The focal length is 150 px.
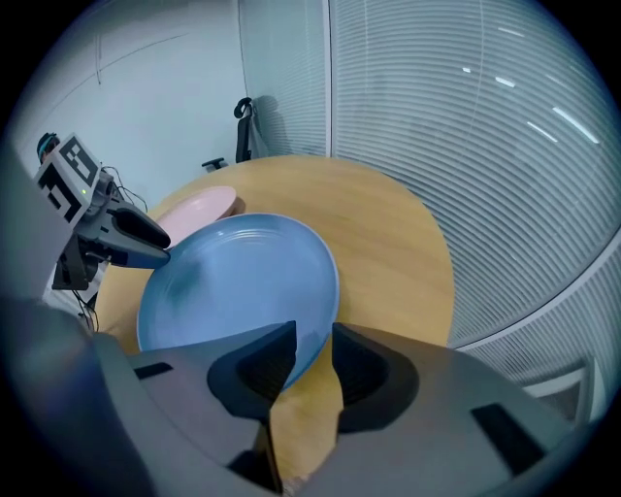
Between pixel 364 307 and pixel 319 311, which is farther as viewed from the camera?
pixel 364 307

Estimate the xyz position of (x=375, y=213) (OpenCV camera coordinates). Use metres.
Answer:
(0.139, -0.079, 0.294)

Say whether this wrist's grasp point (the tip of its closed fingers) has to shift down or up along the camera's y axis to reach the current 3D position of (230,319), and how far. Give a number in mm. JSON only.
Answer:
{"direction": "down", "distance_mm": 33}

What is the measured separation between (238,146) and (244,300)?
1.651 metres

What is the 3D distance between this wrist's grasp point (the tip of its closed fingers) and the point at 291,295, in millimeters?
55

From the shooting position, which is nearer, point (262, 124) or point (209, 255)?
point (209, 255)

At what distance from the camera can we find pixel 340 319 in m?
0.160

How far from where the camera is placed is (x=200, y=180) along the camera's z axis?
57.6 centimetres

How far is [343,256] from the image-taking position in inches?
8.71

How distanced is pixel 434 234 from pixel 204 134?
1976mm

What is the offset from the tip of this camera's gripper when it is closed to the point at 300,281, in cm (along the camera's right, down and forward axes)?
(-0.5, -1.7, 6.1)

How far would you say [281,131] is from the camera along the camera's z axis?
91.8cm

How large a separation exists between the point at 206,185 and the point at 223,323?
0.587 metres

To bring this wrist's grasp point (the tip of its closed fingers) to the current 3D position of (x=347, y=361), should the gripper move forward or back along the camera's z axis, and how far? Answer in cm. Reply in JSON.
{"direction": "back", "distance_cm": 2.9}

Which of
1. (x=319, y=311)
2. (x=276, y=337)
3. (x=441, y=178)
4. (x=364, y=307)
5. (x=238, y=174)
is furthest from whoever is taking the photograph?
(x=238, y=174)

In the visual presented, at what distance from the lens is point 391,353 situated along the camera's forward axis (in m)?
0.055

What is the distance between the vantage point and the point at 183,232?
0.282 m

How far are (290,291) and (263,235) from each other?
109 mm

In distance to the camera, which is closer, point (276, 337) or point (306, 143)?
point (276, 337)

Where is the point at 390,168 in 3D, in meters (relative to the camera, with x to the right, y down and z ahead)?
(0.312, -0.319, 0.491)

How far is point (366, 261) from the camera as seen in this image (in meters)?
0.213

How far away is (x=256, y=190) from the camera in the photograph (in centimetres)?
39.6

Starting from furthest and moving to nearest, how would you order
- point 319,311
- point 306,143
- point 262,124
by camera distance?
point 262,124
point 306,143
point 319,311

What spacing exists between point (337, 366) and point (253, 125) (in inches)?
71.97

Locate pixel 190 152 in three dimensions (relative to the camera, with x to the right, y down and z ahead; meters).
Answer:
(-1.268, -1.023, 1.120)

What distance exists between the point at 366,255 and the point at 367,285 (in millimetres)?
53

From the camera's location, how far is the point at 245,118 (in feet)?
3.034
